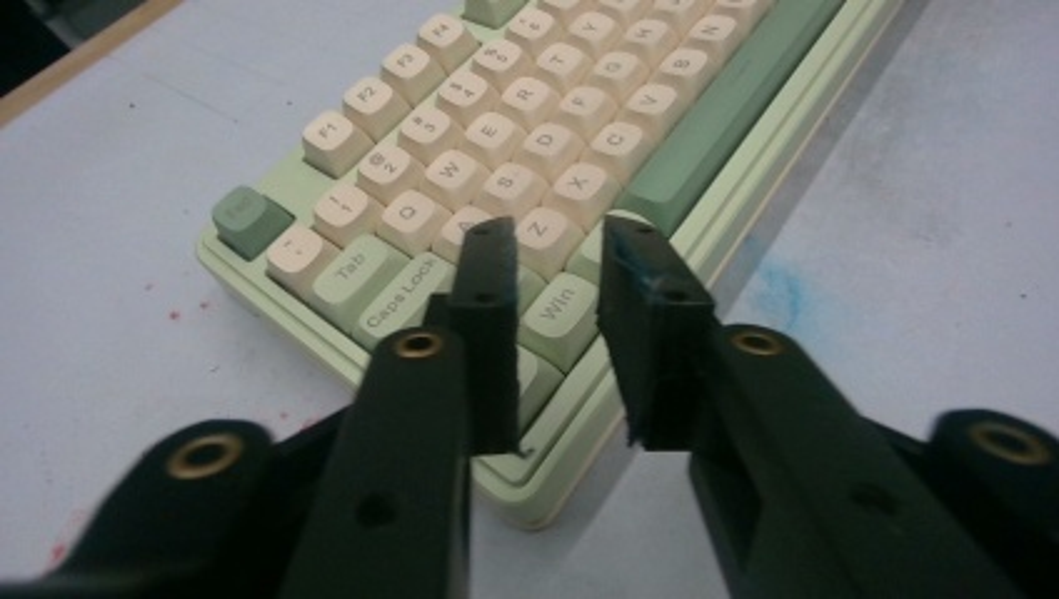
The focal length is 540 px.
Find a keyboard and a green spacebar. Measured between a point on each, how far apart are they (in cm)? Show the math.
Keyboard: at (553, 113), depth ≈ 17.2 cm
Green spacebar: at (670, 180), depth ≈ 14.8 cm
Difference across the image ≈ 4.1 cm
Depth difference = 17.2 - 14.8 = 2.4 cm
Straight-line distance = sqrt(difference across the image^2 + depth difference^2) = sqrt(4.1^2 + 2.4^2) = 4.8 cm
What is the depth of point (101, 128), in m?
0.287
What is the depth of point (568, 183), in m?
0.153
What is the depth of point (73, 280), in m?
0.224
